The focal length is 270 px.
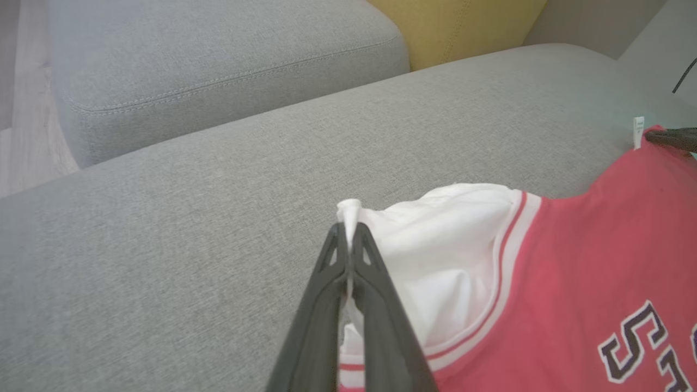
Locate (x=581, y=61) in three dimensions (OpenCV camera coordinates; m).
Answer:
(0.381, -0.239, 0.415)

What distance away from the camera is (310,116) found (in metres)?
0.268

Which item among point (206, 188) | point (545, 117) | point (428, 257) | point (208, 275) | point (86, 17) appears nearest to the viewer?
point (428, 257)

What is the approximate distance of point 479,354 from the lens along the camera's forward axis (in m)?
0.136

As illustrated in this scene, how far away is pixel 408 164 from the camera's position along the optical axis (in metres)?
0.219

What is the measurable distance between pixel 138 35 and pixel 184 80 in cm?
10.3

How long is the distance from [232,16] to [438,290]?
463 millimetres

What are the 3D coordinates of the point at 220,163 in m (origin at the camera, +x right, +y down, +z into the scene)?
(-0.102, -0.036, 0.213)

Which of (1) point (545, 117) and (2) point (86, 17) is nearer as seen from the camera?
(1) point (545, 117)

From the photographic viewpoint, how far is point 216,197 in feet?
0.617

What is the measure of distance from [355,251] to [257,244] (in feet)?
0.324

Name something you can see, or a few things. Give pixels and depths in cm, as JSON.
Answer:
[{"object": "grey back cushion", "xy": [218, 60], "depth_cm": 34.2}, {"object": "yellow cushion", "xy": [463, 27], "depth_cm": 47.6}]

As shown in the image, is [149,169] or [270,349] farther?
[149,169]

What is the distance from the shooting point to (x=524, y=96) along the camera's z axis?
11.98 inches

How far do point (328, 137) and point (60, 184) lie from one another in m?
0.216

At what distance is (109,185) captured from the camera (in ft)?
0.639

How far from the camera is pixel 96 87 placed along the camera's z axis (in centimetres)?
29.8

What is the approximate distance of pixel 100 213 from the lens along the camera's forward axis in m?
0.177
